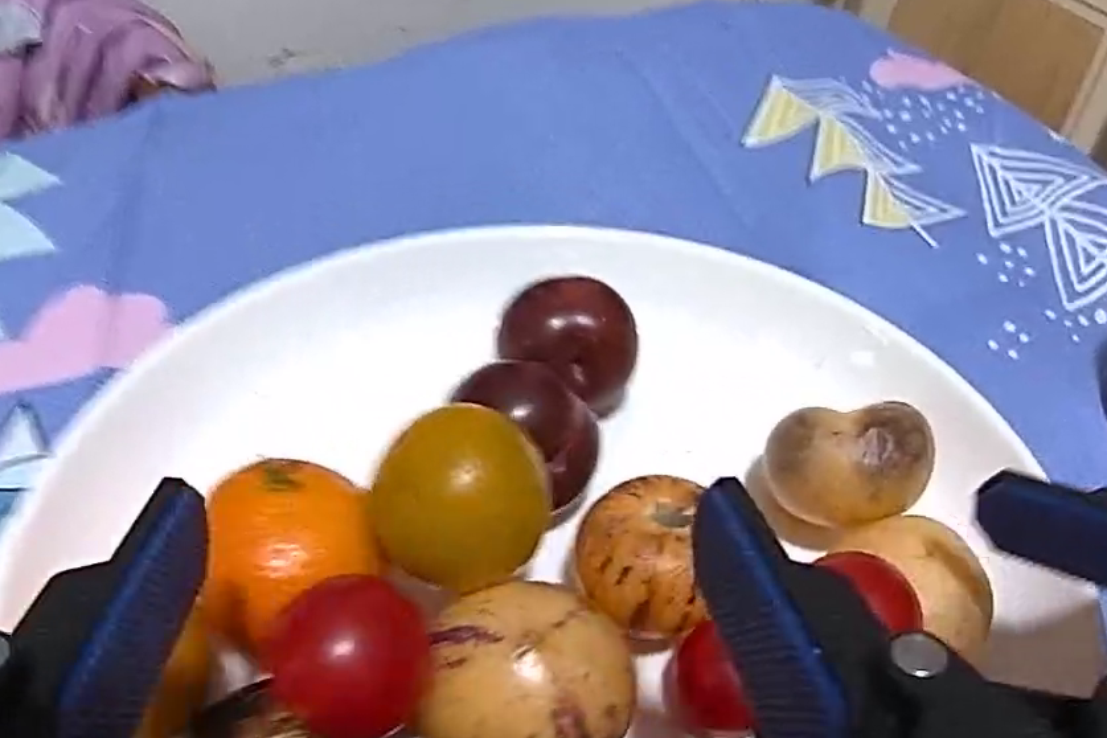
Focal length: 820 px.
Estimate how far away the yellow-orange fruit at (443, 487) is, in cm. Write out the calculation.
Real span ≈ 3.5 cm
Opposite edges: (386, 452), (537, 546)
Apparent span = sqrt((537 - 386)^2 + (546 - 452)^2) = 178 px
Distance from the camera = focal length * real span / apparent span = 820 * 3.5 / 178 = 16.1 cm
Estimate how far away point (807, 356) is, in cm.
22.6
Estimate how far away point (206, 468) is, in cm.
20.9
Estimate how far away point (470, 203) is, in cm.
32.9
